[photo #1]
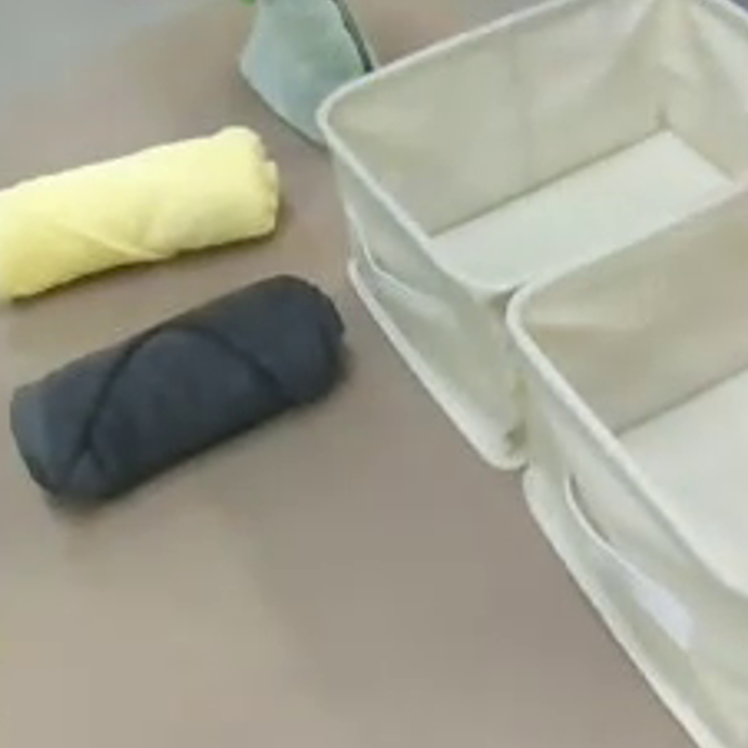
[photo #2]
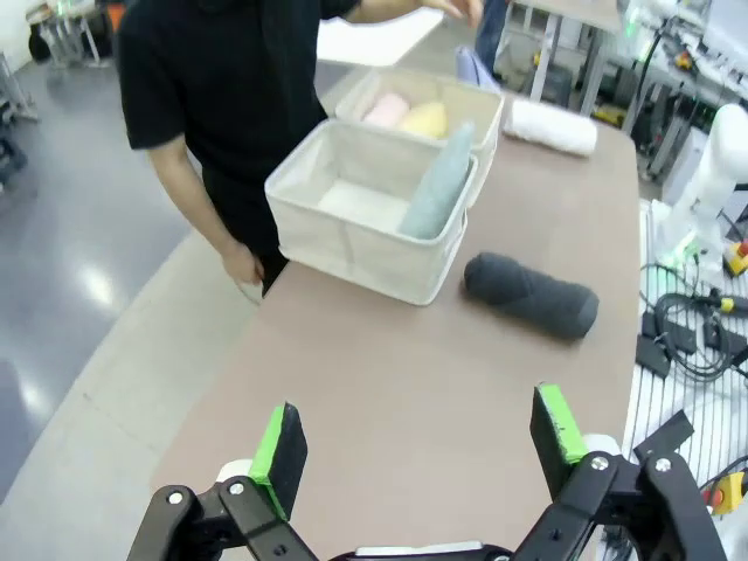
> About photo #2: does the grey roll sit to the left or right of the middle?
Right
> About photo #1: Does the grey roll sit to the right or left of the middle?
Left
